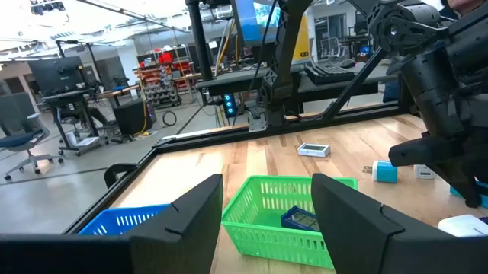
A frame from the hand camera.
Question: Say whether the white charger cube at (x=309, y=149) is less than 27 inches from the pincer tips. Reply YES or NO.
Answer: YES

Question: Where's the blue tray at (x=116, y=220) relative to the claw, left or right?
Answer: left

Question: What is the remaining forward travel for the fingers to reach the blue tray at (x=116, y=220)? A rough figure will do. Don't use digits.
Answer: eight inches

